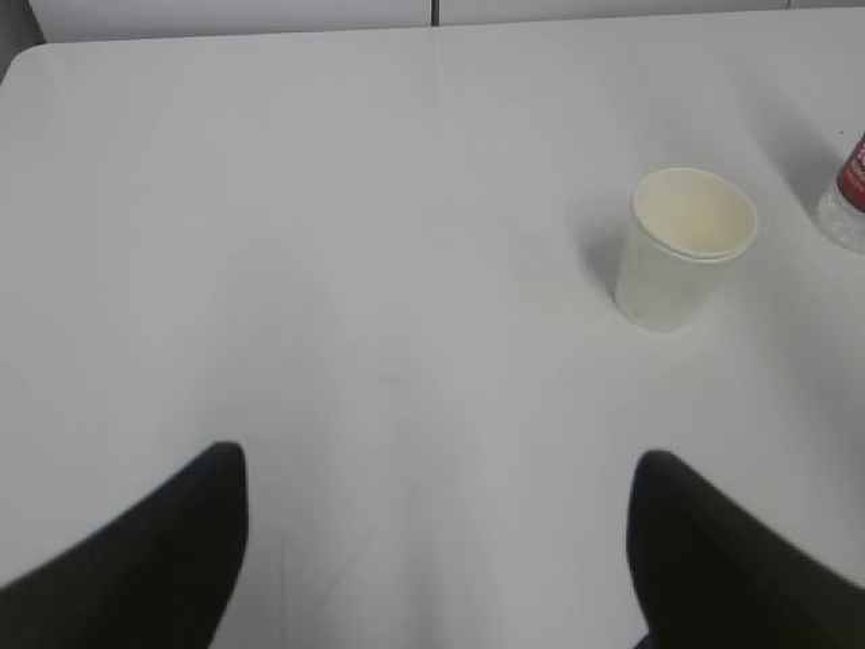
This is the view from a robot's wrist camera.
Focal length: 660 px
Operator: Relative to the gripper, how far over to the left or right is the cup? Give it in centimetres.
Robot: Right by 15.1 centimeters.
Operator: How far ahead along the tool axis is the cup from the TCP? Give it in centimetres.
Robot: About 28.7 centimeters.
